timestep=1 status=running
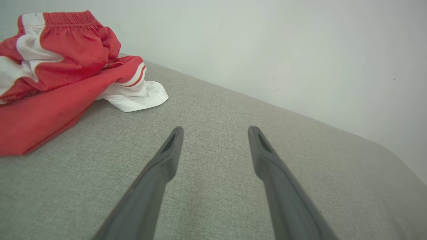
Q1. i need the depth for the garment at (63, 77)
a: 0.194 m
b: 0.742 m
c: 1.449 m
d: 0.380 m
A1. a: 0.194 m

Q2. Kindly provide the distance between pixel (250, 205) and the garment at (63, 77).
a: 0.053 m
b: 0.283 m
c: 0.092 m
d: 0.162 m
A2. b: 0.283 m

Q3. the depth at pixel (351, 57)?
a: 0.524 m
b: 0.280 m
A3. a: 0.524 m

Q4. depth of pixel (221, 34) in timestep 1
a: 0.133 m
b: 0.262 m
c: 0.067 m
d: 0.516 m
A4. d: 0.516 m

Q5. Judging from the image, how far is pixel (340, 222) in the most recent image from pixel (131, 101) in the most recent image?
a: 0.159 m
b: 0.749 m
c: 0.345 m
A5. c: 0.345 m

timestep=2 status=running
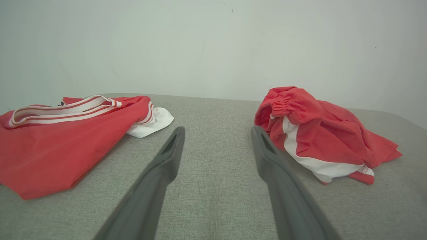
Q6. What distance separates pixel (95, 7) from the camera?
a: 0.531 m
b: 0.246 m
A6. a: 0.531 m

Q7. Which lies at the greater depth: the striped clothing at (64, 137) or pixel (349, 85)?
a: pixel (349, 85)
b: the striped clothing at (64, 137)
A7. a: pixel (349, 85)

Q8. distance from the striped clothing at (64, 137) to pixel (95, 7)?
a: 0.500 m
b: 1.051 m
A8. a: 0.500 m

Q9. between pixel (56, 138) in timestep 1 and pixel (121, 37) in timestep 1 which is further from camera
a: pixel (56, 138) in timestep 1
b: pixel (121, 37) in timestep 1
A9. b: pixel (121, 37) in timestep 1

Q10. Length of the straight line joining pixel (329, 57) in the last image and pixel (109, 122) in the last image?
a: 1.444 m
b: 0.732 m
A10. b: 0.732 m

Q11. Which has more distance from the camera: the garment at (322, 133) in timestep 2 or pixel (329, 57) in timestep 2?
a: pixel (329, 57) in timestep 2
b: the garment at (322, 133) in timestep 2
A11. a: pixel (329, 57) in timestep 2

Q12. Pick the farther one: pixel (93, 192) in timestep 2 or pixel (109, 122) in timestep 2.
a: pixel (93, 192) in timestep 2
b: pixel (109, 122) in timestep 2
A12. b: pixel (109, 122) in timestep 2

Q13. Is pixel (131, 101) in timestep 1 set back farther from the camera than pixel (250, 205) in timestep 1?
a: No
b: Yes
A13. b: Yes

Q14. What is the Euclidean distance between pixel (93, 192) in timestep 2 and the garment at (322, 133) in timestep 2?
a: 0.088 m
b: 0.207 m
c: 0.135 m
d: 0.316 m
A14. d: 0.316 m

